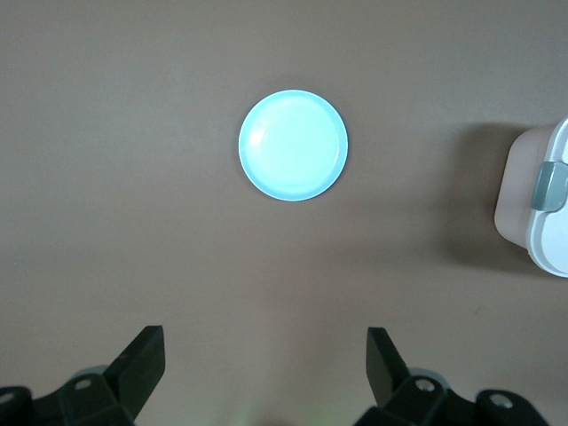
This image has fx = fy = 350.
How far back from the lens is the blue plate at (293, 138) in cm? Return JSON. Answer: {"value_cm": 58.9}
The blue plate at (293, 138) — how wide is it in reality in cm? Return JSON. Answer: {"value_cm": 18.4}
